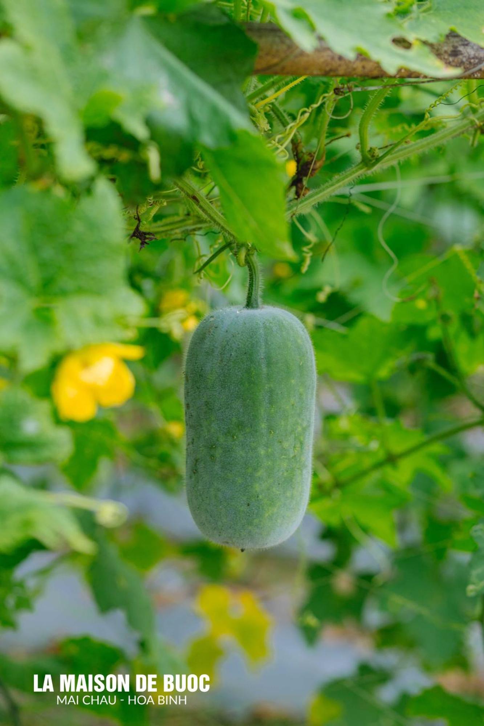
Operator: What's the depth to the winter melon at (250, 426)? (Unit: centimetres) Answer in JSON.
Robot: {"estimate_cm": 88.3}
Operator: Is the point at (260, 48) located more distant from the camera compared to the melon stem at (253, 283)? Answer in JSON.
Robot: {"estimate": false}
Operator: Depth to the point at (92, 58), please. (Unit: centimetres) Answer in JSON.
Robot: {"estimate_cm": 69.3}
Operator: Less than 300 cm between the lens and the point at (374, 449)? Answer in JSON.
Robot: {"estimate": true}
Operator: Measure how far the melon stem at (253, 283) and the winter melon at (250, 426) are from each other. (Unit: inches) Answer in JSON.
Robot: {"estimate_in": 4.9}
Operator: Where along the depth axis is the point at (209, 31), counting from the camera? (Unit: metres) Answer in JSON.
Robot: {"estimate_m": 0.751}
